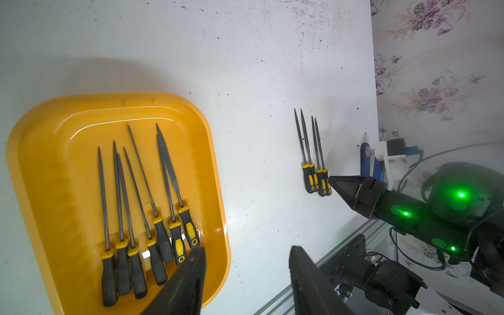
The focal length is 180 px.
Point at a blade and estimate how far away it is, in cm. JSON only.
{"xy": [294, 108], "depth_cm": 37.5}
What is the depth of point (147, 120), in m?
0.24
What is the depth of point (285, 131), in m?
0.36
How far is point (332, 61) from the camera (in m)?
0.43
